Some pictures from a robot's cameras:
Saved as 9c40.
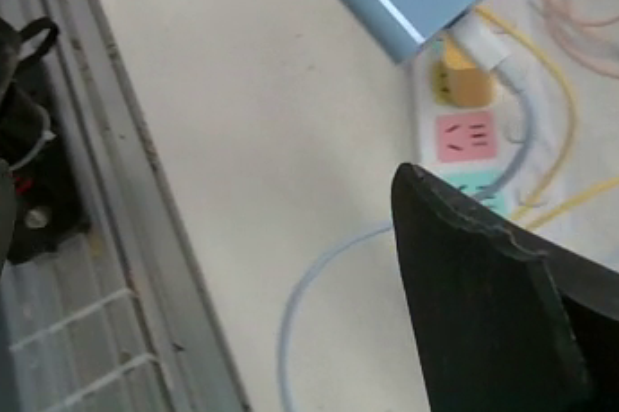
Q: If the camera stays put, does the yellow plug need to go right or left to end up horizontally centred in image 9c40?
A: Left
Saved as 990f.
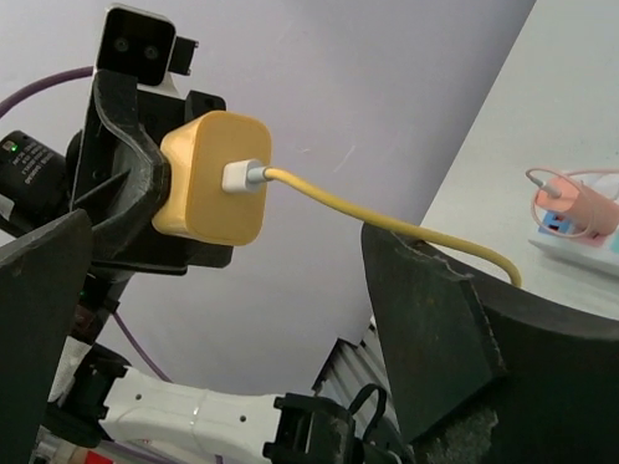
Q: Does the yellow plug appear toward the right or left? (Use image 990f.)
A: Left
